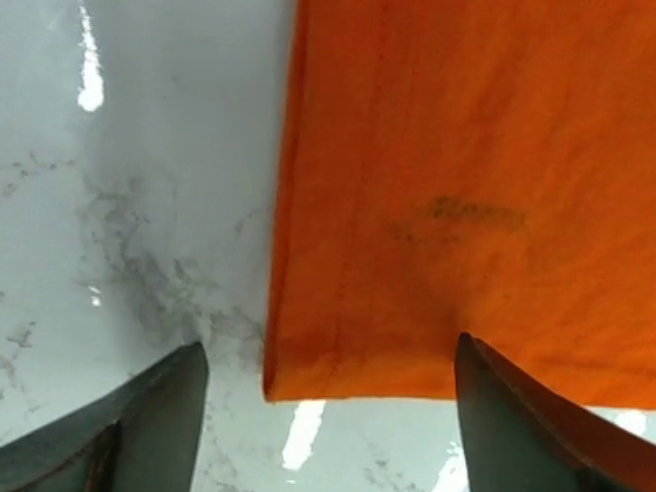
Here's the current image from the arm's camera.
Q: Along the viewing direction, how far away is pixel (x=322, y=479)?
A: 178 millimetres.
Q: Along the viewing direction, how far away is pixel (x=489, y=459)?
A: 110 millimetres.
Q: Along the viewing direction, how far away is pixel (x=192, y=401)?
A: 133 millimetres.
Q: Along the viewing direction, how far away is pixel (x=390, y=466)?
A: 177 millimetres.
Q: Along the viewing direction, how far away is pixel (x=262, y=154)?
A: 125 millimetres.
